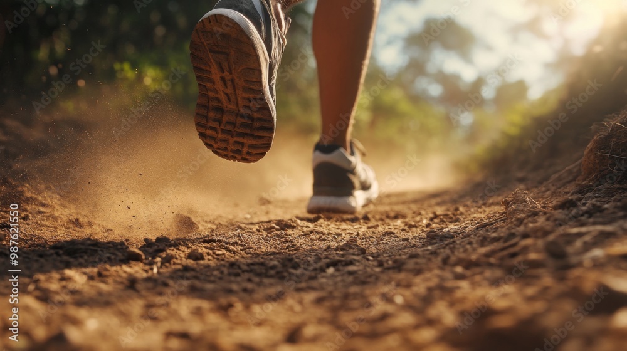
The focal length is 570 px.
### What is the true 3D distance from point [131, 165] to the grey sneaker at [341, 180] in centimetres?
35.2 centimetres

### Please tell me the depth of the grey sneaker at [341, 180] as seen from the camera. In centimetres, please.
97.7 centimetres

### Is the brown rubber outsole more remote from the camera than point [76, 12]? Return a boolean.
False

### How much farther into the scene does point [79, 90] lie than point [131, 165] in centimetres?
30.8 centimetres

